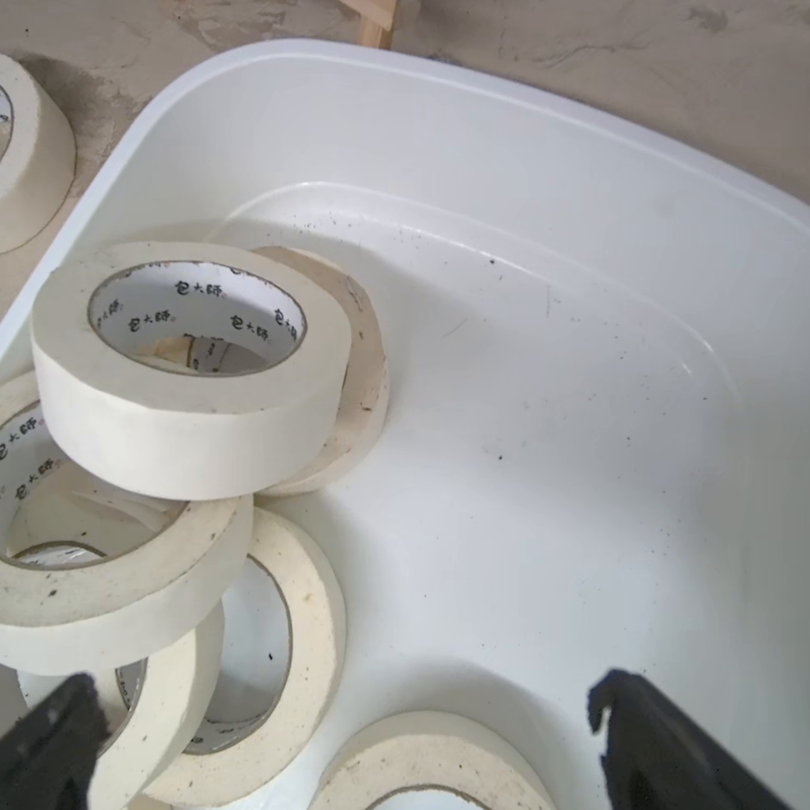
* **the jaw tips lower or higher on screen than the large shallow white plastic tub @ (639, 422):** Lower.
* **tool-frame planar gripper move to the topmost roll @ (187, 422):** Left by 5.3 cm; up by 0.3 cm.
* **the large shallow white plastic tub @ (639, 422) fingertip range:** 24.1 cm.
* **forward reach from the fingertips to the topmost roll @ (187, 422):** 9.0 cm.
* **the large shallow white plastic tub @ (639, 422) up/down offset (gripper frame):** Down by 4.9 cm.
